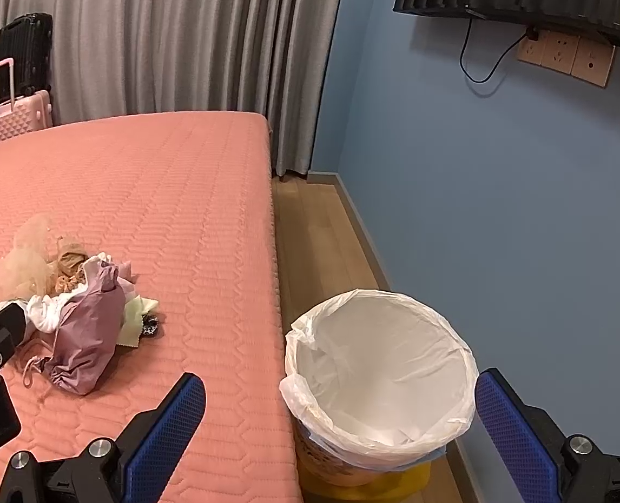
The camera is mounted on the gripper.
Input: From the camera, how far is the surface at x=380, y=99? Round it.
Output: Approximately 130 cm
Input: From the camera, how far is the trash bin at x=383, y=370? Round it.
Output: Approximately 53 cm
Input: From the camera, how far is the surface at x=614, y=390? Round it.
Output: Approximately 33 cm
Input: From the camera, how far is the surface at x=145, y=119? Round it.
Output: Approximately 114 cm
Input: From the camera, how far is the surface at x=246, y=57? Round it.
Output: Approximately 145 cm
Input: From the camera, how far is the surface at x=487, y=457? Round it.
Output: Approximately 60 cm
